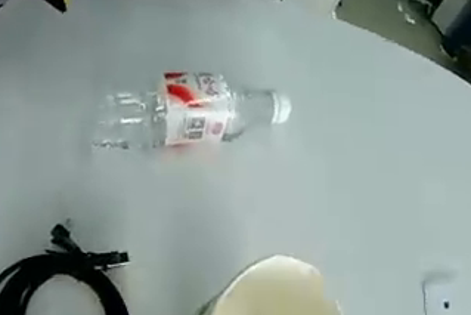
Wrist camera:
1. Cutting the print down the middle and keeping only the right piece, would you still have most of the power strip?
yes
2. If the arm picks up objects in order from the left of the image to the right, which does it grab first, the power strip or the bottle at x=192, y=108?
the bottle
3. If pixel rows were numbered from the bottom of the photo upward, which of the bottle at x=192, y=108 or the power strip would sit on a lower-numbered row?
the power strip
